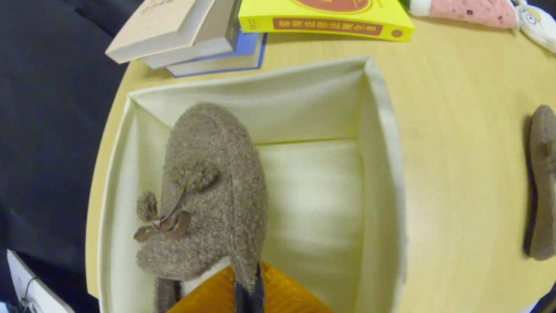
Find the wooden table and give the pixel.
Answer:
(469,129)

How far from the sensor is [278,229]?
25.7cm

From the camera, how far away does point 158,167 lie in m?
0.215

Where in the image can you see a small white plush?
[542,27]

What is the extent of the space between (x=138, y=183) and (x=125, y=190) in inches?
0.65

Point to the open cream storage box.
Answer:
(380, 182)

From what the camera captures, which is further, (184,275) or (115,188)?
(115,188)

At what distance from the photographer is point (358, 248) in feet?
0.757

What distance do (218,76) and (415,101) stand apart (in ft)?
0.990

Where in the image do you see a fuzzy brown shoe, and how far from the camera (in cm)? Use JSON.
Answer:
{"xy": [208, 197], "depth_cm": 12.9}

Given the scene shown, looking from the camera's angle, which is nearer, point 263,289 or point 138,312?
point 263,289

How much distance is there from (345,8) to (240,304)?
0.415 meters

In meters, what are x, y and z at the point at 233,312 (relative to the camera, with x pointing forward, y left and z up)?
(0.080, 0.017, -0.074)

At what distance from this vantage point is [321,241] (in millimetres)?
243

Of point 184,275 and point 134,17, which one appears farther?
point 134,17

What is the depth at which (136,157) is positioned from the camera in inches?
7.48

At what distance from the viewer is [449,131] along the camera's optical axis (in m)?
0.257

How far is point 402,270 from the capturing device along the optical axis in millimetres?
98

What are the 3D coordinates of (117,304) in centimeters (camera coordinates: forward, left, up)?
(12.7, 12.5, -13.8)

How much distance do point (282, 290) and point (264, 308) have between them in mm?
18

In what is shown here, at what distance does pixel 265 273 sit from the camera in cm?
11.8

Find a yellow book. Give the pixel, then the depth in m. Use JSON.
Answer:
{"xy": [325, 6], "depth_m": 0.303}
